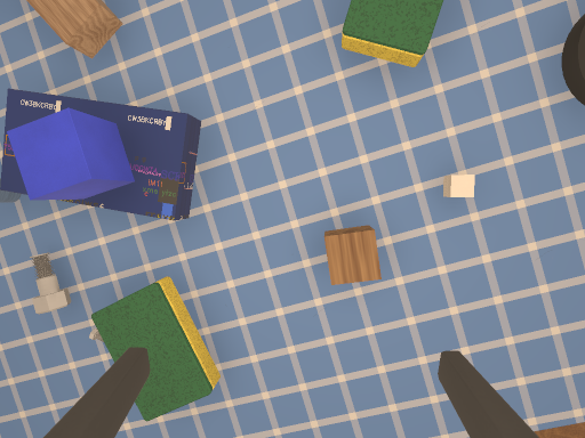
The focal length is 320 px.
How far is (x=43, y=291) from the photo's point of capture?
0.299 m

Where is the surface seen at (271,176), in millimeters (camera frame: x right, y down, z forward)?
(-19, -38, 287)

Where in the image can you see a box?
(145, 146)

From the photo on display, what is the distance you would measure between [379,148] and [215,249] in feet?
0.560

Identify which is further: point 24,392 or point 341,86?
point 24,392

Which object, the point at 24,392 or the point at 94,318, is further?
the point at 24,392

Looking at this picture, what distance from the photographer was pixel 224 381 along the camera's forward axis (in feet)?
1.006

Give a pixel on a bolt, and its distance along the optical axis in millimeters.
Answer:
(95, 334), 310 millimeters

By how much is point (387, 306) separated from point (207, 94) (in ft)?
0.807

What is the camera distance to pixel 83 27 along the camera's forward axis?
0.269m

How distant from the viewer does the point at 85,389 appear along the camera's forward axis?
0.325 metres

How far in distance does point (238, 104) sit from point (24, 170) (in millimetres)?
166

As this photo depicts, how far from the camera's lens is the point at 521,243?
0.877 feet

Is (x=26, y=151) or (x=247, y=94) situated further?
(x=247, y=94)

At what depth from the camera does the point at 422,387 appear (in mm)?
285

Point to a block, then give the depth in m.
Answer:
[458,186], 0.253 m

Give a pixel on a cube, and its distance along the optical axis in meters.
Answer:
[352, 254], 0.246 meters

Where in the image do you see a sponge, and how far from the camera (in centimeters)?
(166,343), 28.1 centimeters

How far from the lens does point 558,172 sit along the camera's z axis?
0.853 feet

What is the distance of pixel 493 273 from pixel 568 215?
0.242 ft

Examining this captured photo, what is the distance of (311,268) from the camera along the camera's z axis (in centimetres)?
28.9

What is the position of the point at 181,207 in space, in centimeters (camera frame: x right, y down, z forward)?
(-9.6, -1.0, 27.8)
